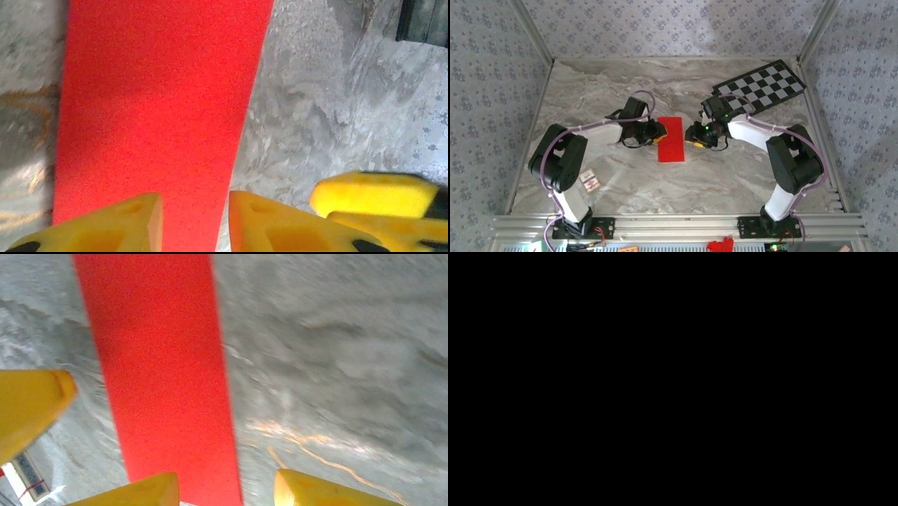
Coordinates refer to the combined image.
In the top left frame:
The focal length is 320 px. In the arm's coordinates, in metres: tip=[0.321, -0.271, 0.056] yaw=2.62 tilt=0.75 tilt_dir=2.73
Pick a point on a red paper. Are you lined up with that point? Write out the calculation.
Red paper: pixel (169, 55)
Going straight down, the gripper lands at: (124, 156)
Error right in the image ~ 0.022 m
Error up in the image ~ 0.034 m
Image right, in the arm's axes = (cos(yaw), sin(yaw)) = (cos(2.62), sin(2.62)) = (-0.867, 0.498)
Image up, in the arm's axes = (-sin(yaw), cos(yaw)) = (-0.498, -0.867)
Move = error right * image right + error up * image up = 0.022 * (-0.867, 0.498) + 0.034 * (-0.498, -0.867) = (-0.036, -0.019) m
New position = tip + move = (0.321, -0.271) + (-0.036, -0.019) = (0.285, -0.290) m
Length of the move = sqrt((-0.036)**2 + (-0.019)**2) = 0.041 m
Lined up (within 0.02 m)? 0.041 >= 0.02, so no
